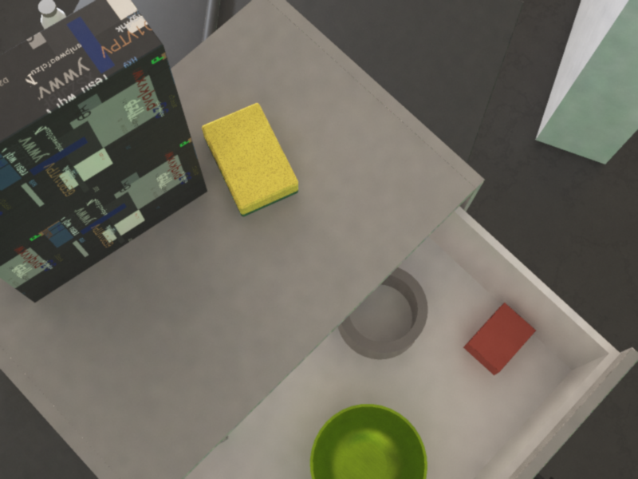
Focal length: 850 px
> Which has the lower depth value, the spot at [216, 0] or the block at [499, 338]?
the block at [499, 338]
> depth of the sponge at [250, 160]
0.82m
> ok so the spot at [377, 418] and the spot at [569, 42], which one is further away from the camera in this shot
the spot at [569, 42]
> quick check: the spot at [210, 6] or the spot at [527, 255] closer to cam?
the spot at [210, 6]
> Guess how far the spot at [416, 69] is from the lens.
1.64m
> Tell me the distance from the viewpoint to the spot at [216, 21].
1.64m
